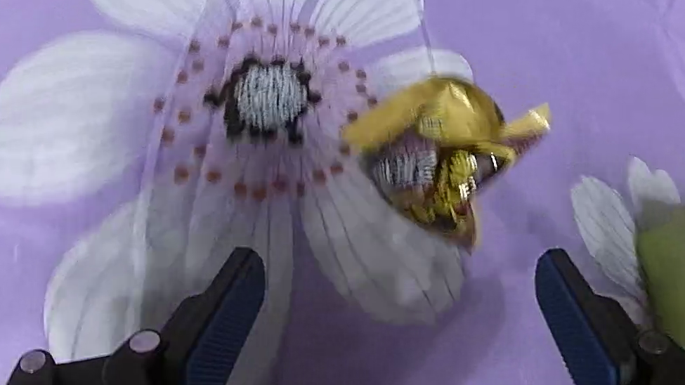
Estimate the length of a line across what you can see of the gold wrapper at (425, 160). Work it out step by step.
Real size ≈ 5.9 cm
Opposite edges: (396, 208), (474, 85)
Apparent size = √((474 - 396)² + (208 - 85)²) = 146 px
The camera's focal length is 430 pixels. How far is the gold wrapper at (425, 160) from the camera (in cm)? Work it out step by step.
Depth = focal length · real size / apparent size = 430 · 5.9 / 146 = 17.4 cm
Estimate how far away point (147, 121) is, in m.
0.148
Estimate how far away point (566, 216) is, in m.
0.244
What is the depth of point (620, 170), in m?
0.303
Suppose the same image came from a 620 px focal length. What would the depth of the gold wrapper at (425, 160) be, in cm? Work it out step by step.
Depth = focal length · real size / apparent size = 620 · 5.9 / 146 = 25.1 cm
